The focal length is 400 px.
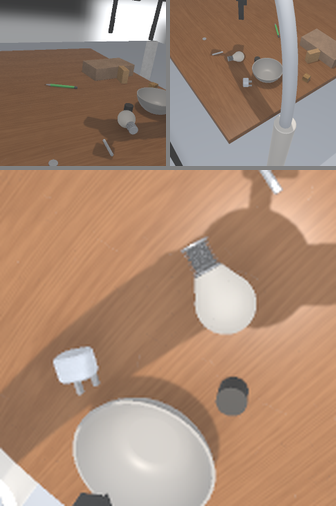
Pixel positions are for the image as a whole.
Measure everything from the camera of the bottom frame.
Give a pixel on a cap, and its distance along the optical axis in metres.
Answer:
(232, 397), 0.355 metres

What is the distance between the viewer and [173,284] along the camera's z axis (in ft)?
1.196

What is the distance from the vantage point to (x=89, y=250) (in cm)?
37.5

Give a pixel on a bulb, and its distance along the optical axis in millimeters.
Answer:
[219, 292], 308 millimeters

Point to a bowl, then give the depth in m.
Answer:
[145,459], 0.426 m

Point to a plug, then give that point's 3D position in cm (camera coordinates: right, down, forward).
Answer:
(76,368), at (-8.8, 2.8, 37.6)

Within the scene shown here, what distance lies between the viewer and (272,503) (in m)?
0.413

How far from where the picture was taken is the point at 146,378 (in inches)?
15.72

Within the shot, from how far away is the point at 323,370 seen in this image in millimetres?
354
